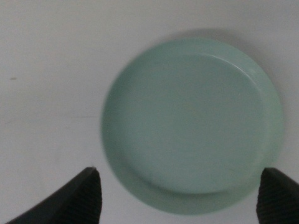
[request] Point (297, 210) is how far from the camera?
[reply] About 8.5 cm.
[request] how far between point (259, 86) and the mint bowl at pixel (190, 121)
[reply] About 8.2 cm.
[request] Is the mint bowl at pixel (190, 121) more distant from the camera than 20 cm?
[reply] Yes.
[request] What depth would a depth sensor at the camera report for point (198, 137)?
[reply] About 29.2 cm.
